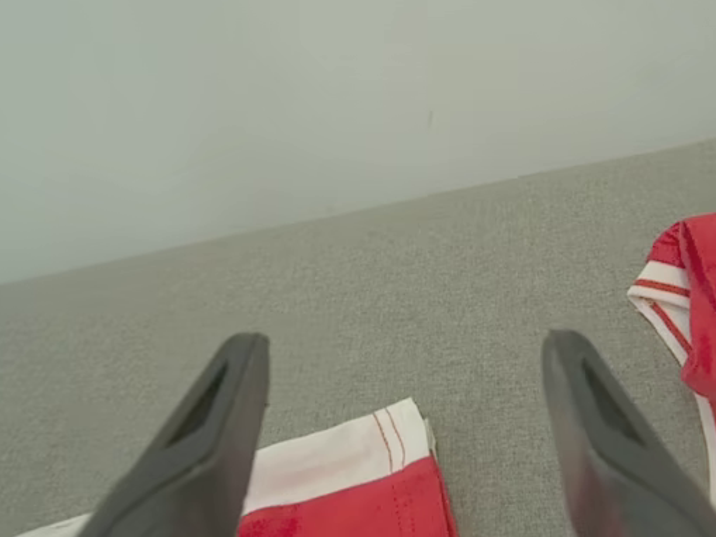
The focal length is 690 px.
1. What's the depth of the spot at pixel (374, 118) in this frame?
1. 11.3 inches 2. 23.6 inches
2.
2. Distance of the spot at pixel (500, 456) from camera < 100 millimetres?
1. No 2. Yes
1.
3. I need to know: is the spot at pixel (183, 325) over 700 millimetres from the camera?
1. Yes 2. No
2.
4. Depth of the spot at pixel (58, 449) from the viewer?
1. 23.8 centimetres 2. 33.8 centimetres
2.
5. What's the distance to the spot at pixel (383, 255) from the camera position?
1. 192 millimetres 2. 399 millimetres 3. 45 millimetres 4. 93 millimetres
2.
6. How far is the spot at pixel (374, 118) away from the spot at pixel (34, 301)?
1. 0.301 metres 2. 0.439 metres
1.
